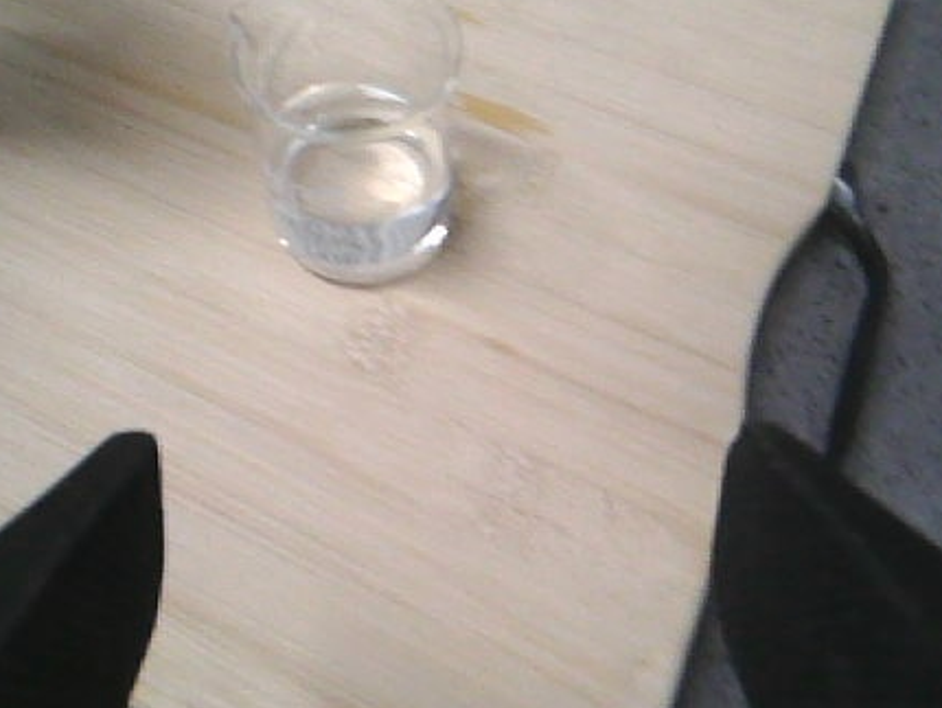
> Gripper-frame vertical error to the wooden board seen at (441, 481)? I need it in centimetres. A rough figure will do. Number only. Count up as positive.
-6
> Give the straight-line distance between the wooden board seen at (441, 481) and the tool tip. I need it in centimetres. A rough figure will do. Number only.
12
